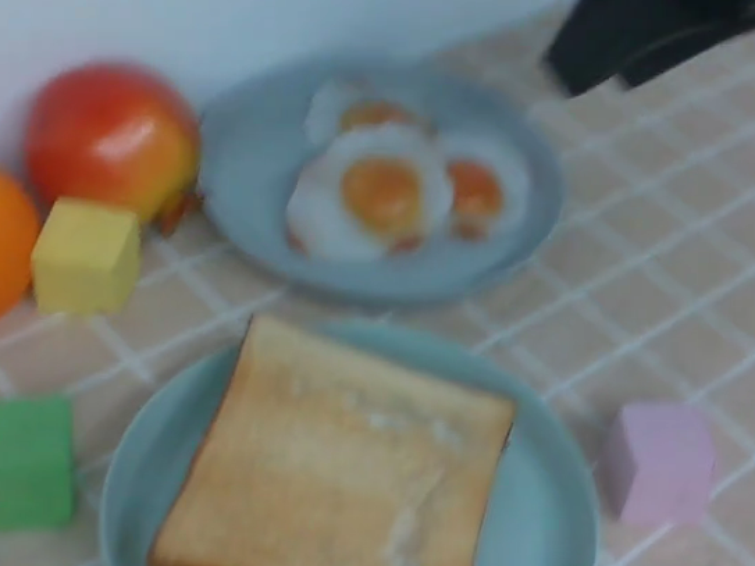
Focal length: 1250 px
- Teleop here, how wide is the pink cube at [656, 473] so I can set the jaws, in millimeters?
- 46 mm
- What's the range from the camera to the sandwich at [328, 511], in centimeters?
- 45.8 cm
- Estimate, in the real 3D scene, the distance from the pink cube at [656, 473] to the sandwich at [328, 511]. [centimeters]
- 13.1 cm
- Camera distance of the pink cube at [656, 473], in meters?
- 0.494 m
